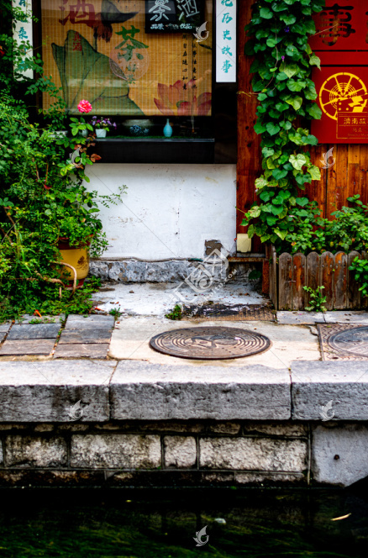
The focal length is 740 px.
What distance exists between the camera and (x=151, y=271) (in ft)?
24.3

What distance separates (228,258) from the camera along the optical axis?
23.7 feet

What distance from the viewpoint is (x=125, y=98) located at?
24.3 feet

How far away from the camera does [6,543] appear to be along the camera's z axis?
435cm

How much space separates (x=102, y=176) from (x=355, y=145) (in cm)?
245

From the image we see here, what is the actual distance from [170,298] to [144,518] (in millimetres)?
2619

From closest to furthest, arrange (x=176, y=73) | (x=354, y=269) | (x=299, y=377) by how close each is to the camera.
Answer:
(x=299, y=377) → (x=354, y=269) → (x=176, y=73)

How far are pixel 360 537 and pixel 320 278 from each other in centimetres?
248

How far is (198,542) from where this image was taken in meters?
4.33

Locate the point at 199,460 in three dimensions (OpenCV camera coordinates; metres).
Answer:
(0.10, 1.18, 4.80)

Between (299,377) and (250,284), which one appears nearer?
(299,377)

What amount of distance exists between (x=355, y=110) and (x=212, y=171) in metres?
1.47

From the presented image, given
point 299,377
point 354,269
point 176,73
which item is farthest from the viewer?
point 176,73

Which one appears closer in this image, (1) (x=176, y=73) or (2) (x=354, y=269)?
(2) (x=354, y=269)

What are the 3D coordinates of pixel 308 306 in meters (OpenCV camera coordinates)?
(1.07, 0.23, 6.30)

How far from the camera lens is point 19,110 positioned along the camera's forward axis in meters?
6.70

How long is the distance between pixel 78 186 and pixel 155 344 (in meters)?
2.19

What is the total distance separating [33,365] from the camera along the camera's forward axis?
502 centimetres

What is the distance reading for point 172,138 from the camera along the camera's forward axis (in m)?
7.31

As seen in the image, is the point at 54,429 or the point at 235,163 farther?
the point at 235,163

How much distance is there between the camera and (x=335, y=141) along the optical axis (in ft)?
22.2

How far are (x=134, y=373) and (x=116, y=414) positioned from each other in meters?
0.29

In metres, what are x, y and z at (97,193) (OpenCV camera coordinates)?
(-0.85, -0.84, 7.29)
